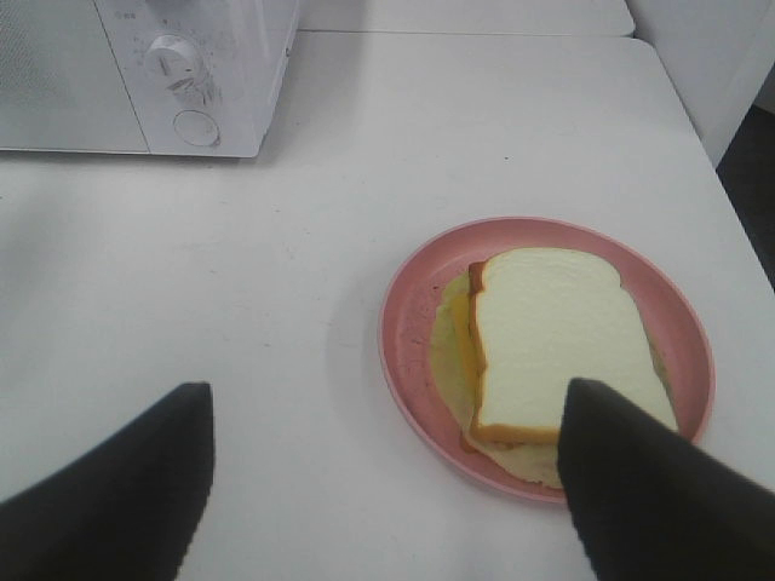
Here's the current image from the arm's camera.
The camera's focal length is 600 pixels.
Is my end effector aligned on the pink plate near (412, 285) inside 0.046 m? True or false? false
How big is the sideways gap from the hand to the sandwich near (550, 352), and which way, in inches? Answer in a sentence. The left/right displacement of the sandwich near (550, 352) relative to the tool tip is 3.9 in to the right.
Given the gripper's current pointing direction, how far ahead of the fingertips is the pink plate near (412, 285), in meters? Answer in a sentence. The approach-axis offset between the TCP and the pink plate near (412, 285) is 0.296 m.
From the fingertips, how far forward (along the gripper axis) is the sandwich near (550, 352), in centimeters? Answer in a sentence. The approach-axis offset between the TCP and the sandwich near (550, 352) is 21.1 cm.
